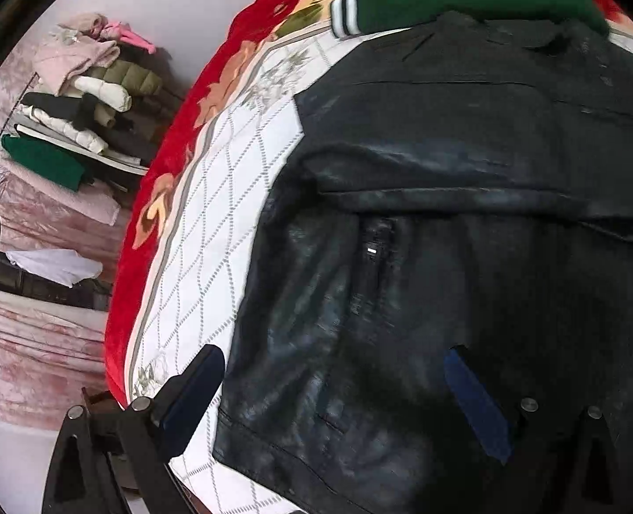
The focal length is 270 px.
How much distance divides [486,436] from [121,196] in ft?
5.637

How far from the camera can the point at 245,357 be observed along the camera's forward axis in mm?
228

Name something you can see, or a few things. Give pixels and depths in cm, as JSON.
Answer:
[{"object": "black jacket", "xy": [441, 241], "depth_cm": 17.5}]

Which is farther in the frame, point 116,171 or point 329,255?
point 116,171

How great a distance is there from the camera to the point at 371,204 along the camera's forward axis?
203mm

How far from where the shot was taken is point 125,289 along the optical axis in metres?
0.493

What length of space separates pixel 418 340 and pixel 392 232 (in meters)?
0.082

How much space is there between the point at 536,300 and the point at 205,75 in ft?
2.860

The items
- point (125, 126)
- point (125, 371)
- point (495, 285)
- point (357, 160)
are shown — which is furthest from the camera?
point (125, 126)

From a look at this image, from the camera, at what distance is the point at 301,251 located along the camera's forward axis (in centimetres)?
23.8

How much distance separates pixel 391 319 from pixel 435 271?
4.6 cm

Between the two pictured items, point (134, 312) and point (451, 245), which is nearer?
point (451, 245)

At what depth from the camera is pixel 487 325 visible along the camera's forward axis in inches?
5.51

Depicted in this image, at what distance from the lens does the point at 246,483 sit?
0.214m

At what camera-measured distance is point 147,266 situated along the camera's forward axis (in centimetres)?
48.1

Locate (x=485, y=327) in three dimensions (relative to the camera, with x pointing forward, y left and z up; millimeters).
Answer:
(141, -103, -43)

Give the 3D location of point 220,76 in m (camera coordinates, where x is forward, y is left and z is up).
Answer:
(0.581, 0.266, 0.484)

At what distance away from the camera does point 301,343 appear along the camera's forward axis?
0.706 ft
